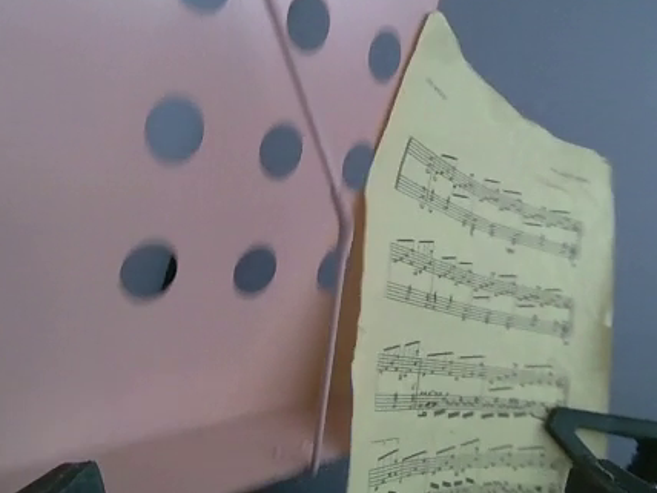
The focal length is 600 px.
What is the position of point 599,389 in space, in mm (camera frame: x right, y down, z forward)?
(161, 85, 350)

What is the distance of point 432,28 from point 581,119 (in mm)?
508

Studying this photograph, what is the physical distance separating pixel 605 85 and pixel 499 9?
0.509 feet

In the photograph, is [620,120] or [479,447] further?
[620,120]

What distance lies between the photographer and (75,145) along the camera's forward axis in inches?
5.85

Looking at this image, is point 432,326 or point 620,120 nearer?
point 432,326

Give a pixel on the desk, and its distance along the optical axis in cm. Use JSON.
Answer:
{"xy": [65, 211], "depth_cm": 15.1}

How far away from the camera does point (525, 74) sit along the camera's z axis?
0.712 m

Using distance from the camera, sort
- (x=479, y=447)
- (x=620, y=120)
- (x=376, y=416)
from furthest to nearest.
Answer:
(x=620, y=120), (x=479, y=447), (x=376, y=416)

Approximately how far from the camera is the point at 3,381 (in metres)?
0.149

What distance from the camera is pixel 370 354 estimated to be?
25.0 cm

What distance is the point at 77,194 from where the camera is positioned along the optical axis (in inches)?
6.00

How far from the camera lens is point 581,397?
34.2cm

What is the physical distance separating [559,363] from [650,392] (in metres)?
0.401

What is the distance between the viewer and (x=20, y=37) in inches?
5.25

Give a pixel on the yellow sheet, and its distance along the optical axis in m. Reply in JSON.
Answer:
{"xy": [479, 395], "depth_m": 0.297}

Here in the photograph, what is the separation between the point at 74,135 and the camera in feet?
0.485

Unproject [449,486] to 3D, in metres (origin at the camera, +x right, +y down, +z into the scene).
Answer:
(0.059, 0.117, 0.286)

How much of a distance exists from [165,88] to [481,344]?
199 mm
